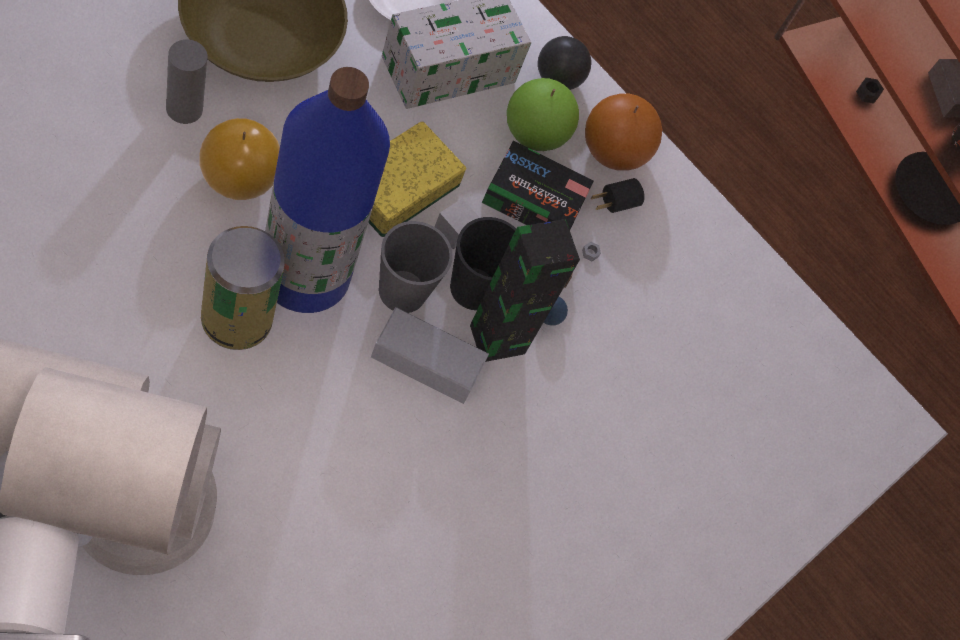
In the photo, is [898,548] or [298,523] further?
[898,548]

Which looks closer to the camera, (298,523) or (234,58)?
(298,523)

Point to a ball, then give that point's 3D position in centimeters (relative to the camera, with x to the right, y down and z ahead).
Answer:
(565, 61), at (8.8, -26.7, 149.6)

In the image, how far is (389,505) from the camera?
1296mm

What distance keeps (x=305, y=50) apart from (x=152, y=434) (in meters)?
0.723

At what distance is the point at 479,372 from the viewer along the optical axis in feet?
4.389

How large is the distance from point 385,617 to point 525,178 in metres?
0.463

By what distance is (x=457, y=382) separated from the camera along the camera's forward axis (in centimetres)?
132.7

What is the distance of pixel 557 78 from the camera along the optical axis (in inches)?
59.27

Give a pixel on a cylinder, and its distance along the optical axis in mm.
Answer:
(186, 81), 1362 mm

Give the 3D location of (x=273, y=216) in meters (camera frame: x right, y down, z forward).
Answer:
(-0.179, -0.090, 1.256)

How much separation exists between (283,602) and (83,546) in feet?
0.571

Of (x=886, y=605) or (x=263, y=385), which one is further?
(x=886, y=605)

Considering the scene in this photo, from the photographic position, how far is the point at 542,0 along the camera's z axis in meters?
2.529

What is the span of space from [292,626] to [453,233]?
41.1 centimetres

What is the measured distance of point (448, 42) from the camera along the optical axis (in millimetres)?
1448

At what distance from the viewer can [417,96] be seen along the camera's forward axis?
1.475 m

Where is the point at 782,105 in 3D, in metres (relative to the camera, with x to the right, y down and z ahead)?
(0.532, -0.377, 2.543)

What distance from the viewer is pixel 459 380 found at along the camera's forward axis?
4.358 feet
